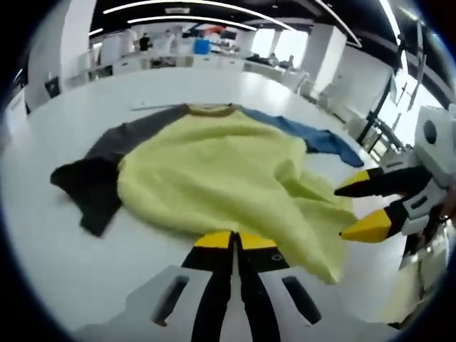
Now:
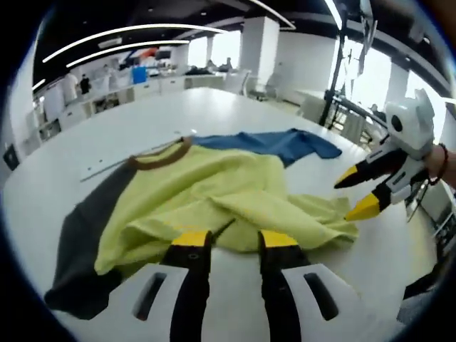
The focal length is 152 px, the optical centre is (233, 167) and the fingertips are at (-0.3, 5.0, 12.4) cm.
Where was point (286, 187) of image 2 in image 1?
[302, 166]
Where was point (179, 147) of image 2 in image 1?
[226, 109]
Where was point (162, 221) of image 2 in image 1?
[190, 152]
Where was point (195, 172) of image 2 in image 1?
[231, 128]
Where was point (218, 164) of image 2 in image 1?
[252, 129]
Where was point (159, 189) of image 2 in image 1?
[199, 130]
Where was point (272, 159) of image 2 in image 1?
[298, 141]
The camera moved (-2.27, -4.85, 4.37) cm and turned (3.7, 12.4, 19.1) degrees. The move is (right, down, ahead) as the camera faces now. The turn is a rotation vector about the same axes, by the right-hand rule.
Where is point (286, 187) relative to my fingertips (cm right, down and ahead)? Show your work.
Same point in image 1: (302, 166)
Lens distortion: too large to triangulate
Depth by eye ≈ 21.0 cm
Right of the camera ≈ 7.6 cm
Down from the camera ≈ 2.9 cm
From the fingertips = (right, down, depth) - fingertips = (7.6, 2.9, 21.0) - (-0.3, 5.0, 12.4) = (7.9, -2.1, 8.6) cm
Between the fingers? no
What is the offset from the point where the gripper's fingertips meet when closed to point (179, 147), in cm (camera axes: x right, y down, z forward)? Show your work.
Same point in image 1: (226, 109)
Lens distortion: too large to triangulate
Depth by eye ≈ 27.4 cm
Right of the camera ≈ -10.2 cm
Down from the camera ≈ -3.7 cm
From the fingertips = (right, down, depth) - fingertips = (-10.2, -3.7, 27.4) - (-0.3, 5.0, 12.4) = (-9.9, -8.7, 15.0) cm
Between the fingers? no
